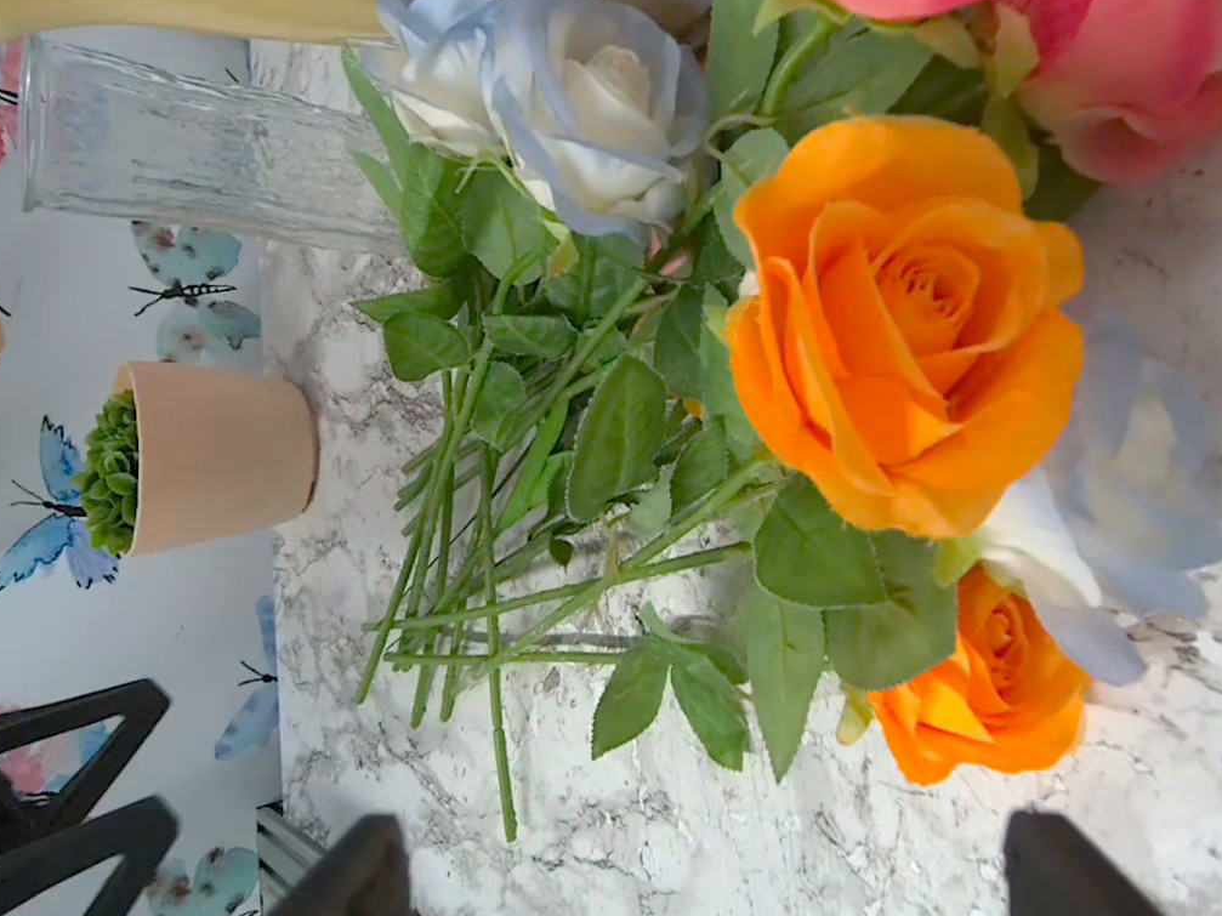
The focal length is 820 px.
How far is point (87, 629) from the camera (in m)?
0.707
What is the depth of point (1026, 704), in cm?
18.1
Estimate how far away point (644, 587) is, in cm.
35.7
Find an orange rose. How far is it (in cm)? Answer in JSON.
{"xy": [903, 342], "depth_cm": 15.2}
